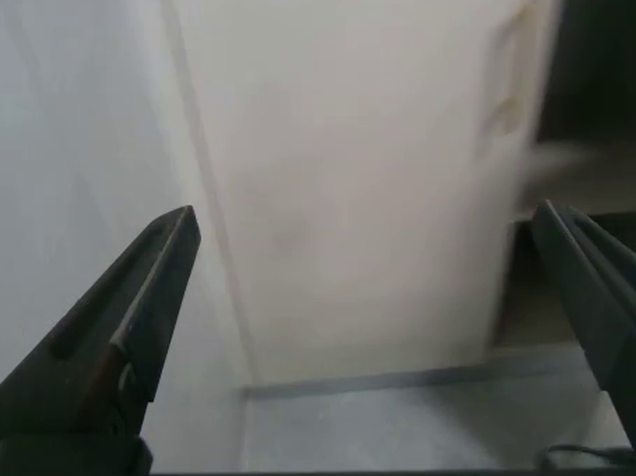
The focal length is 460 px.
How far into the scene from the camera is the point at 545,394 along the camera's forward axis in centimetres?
80.6

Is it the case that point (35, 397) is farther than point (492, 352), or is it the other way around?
point (492, 352)

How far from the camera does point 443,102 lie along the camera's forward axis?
0.523 metres

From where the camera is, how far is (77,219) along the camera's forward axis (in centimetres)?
29.7

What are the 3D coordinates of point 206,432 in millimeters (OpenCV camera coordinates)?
(-139, 243, 571)

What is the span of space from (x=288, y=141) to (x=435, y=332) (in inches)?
16.48

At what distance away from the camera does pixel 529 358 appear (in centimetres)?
85.2

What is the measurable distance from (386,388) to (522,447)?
245mm

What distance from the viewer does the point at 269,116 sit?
520 mm

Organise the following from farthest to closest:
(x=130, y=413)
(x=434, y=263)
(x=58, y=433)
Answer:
1. (x=434, y=263)
2. (x=130, y=413)
3. (x=58, y=433)

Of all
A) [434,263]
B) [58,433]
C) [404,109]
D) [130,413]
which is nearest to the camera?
[58,433]

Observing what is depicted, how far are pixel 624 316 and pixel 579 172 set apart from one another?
595mm

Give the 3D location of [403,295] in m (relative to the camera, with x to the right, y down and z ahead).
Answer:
(0.133, 0.089, 0.701)

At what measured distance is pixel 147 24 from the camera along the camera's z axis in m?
0.447

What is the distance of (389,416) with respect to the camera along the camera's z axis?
0.795 meters

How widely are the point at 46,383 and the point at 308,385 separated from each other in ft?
2.653

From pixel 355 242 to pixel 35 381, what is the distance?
572 mm

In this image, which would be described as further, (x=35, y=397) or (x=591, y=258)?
(x=591, y=258)

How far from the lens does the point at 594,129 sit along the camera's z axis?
21.87 inches

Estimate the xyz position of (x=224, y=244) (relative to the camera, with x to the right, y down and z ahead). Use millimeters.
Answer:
(-127, 9, 627)

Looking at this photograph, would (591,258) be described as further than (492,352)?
No

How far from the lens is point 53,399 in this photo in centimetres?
6.9

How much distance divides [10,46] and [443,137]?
1.448ft
